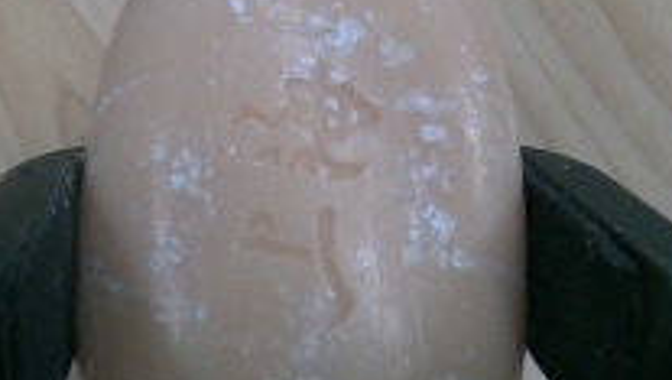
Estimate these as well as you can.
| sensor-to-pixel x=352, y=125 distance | 0.074 m |
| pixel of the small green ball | no small green ball visible |
